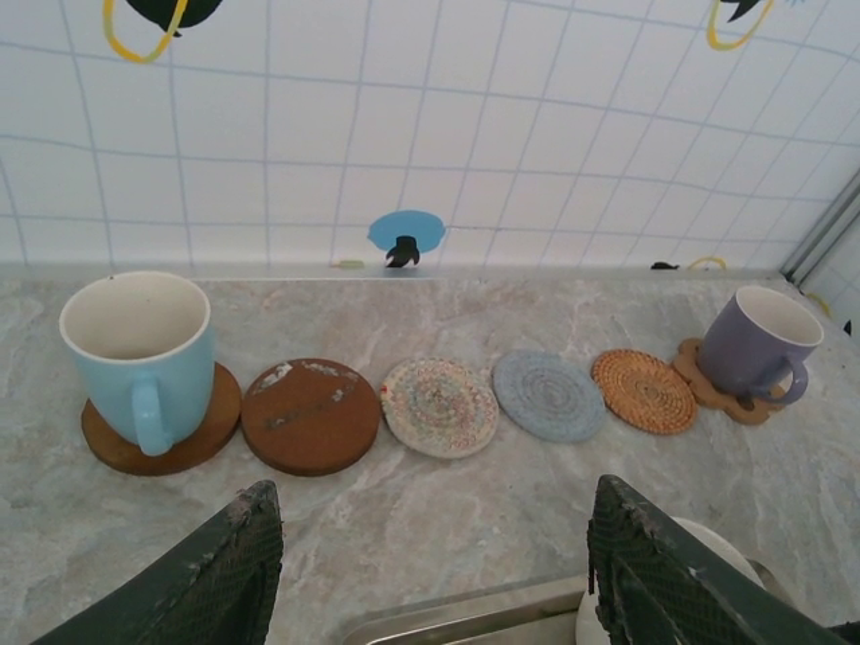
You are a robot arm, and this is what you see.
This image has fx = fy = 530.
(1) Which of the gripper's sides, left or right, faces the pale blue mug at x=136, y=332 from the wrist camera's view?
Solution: left
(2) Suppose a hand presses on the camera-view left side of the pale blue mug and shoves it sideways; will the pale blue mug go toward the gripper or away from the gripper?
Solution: toward the gripper
